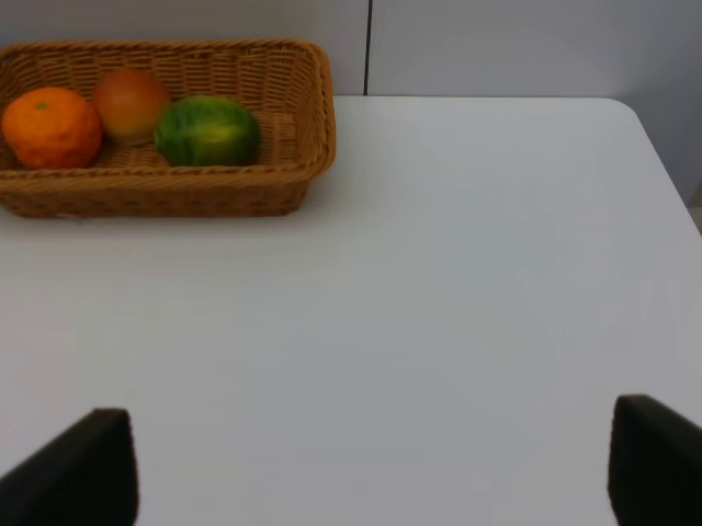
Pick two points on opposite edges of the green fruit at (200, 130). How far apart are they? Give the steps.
Actual size ≈ 8.3 cm
Endpoints: (155, 130), (259, 130)
Size in pixels = 259 − 155 = 104 px
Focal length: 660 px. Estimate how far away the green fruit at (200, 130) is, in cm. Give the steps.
Distance = focal length × actual size ÷ size in pixels = 660 × 8.3 ÷ 104 = 52.7 cm
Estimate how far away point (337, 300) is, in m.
0.485
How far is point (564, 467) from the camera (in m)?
0.399
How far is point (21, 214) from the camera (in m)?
0.526
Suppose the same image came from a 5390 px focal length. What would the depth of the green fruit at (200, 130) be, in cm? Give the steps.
Distance = focal length × actual size ÷ size in pixels = 5390 × 8.3 ÷ 104 = 430.2 cm
